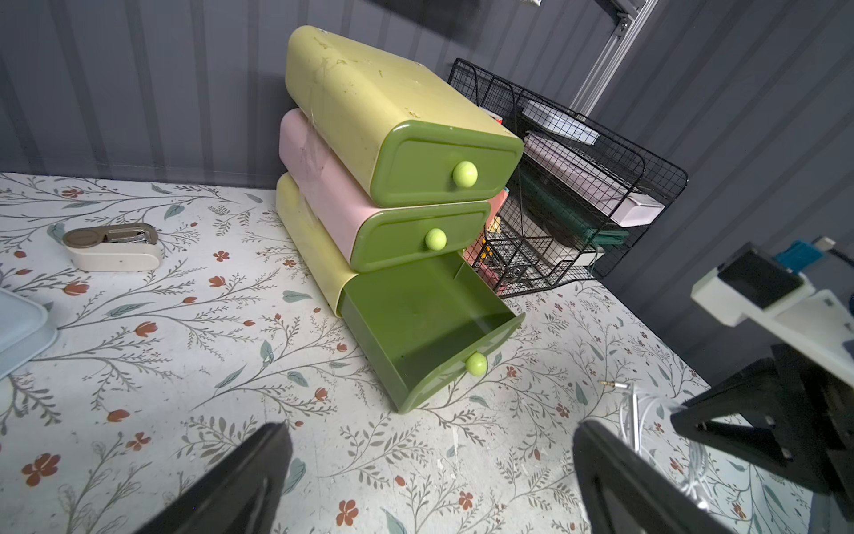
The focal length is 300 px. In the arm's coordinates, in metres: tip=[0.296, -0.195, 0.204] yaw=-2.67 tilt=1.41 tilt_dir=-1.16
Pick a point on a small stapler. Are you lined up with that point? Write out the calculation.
Small stapler: pixel (120, 247)
Spot straight below the gripper: below the picture
Offset right in the picture ≈ -0.264 m
Offset up in the picture ≈ 0.198 m
Picture right, in the arm's axes = (cos(yaw), sin(yaw)) = (cos(-2.67), sin(-2.67)) = (-0.891, -0.454)
Picture up, in the arm's axes = (-sin(yaw), cos(yaw)) = (0.454, -0.891)
Move = offset right × picture right + offset up × picture up = -0.264 × (-0.891, -0.454) + 0.198 × (0.454, -0.891) = (0.325, -0.057) m
Goal = tip + move = (0.296, -0.195) + (0.325, -0.057) = (0.621, -0.252) m
Distance to move = √(0.325² + (-0.057)²) = 0.330 m
Lined up (within 0.02 m)? 0.330 ≥ 0.02, so no
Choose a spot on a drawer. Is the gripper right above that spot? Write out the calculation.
Drawer: pixel (404, 130)
Spot straight below the gripper: below the picture
Offset right in the picture ≈ -0.027 m
Offset up in the picture ≈ 0.191 m
Picture right, in the arm's axes = (cos(yaw), sin(yaw)) = (cos(-2.67), sin(-2.67)) = (-0.891, -0.454)
Picture up, in the arm's axes = (-sin(yaw), cos(yaw)) = (0.454, -0.891)
Move = offset right × picture right + offset up × picture up = -0.027 × (-0.891, -0.454) + 0.191 × (0.454, -0.891) = (0.111, -0.158) m
Goal = tip + move = (0.296, -0.195) + (0.111, -0.158) = (0.407, -0.353) m
Distance to move = √(0.111² + (-0.158)²) = 0.193 m
Lined up (within 0.02 m)? 0.193 ≥ 0.02, so no
